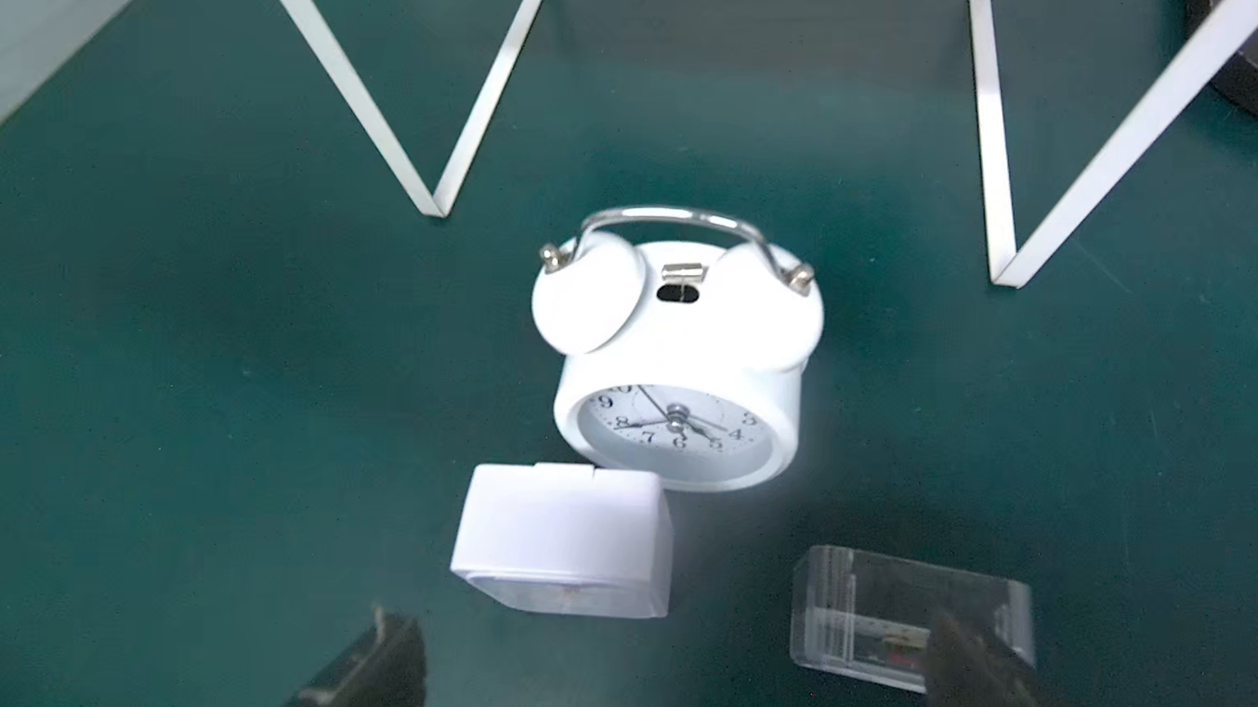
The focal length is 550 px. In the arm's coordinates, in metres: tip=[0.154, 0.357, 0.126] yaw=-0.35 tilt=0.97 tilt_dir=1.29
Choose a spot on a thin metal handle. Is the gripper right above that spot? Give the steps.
Thin metal handle: pixel (553, 254)
Spot straight below the gripper: (703, 665)
Gap right in the image ≈ -0.041 m
Gap up in the image ≈ 0.105 m
Image right, in the arm's axes = (cos(yaw), sin(yaw)) = (cos(-0.35), sin(-0.35)) = (0.939, -0.343)
Image up, in the arm's axes = (-sin(yaw), cos(yaw)) = (0.343, 0.939)
Move = gap right × image right + gap up × image up = -0.041 × (0.939, -0.343) + 0.105 × (0.343, 0.939) = (-0.002, 0.113) m
Target = tip + move = (0.154, 0.357) + (-0.002, 0.113) = (0.152, 0.470) m
Distance to move = √((-0.002)² + 0.113²) = 0.113 m
Lined up (within 0.02 m)? 0.113 ≥ 0.02, so no
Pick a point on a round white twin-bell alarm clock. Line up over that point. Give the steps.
Round white twin-bell alarm clock: pixel (684, 328)
Spot straight below the gripper: (703, 665)
Gap right in the image ≈ -0.001 m
Gap up in the image ≈ 0.081 m
Image right, in the arm's axes = (cos(yaw), sin(yaw)) = (cos(-0.35), sin(-0.35)) = (0.939, -0.343)
Image up, in the arm's axes = (-sin(yaw), cos(yaw)) = (0.343, 0.939)
Move = gap right × image right + gap up × image up = -0.001 × (0.939, -0.343) + 0.081 × (0.343, 0.939) = (0.027, 0.076) m
Target = tip + move = (0.154, 0.357) + (0.027, 0.076) = (0.181, 0.433) m
Distance to move = √(0.027² + 0.076²) = 0.081 m
Lined up before the move (within 0.02 m)? 0.081 ≥ 0.02, so no
